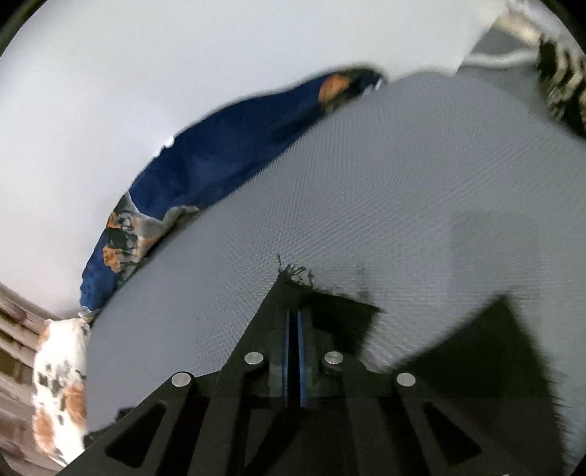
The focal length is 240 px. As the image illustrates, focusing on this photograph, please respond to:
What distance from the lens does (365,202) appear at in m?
0.212

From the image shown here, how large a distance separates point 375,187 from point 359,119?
13.4 cm

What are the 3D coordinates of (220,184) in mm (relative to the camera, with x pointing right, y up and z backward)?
(-110, 83, -340)

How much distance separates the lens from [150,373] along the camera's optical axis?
0.259 meters

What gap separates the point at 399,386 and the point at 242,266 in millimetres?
220

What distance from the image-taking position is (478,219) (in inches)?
5.58

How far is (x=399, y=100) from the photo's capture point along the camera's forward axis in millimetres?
263

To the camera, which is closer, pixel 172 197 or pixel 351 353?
pixel 351 353

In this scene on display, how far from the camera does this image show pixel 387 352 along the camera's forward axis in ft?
0.448

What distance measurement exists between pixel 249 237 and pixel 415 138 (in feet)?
0.728

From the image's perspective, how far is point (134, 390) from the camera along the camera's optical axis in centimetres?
26.1

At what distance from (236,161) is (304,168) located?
0.107 metres

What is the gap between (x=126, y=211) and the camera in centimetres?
36.6

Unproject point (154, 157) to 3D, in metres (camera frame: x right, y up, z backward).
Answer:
(-0.245, 0.147, -0.350)

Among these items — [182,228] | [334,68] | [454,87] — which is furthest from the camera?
[182,228]

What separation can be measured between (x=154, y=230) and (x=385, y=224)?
378mm

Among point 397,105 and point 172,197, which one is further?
point 172,197

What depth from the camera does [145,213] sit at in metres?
0.355

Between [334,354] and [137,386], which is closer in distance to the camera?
[334,354]

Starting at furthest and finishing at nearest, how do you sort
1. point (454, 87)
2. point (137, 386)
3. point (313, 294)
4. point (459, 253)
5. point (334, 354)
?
point (137, 386) > point (454, 87) > point (313, 294) > point (459, 253) > point (334, 354)

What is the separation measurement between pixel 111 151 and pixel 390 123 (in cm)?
49.4

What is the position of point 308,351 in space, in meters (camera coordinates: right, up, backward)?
(0.006, -0.042, -0.079)

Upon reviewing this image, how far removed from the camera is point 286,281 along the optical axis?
0.208 meters
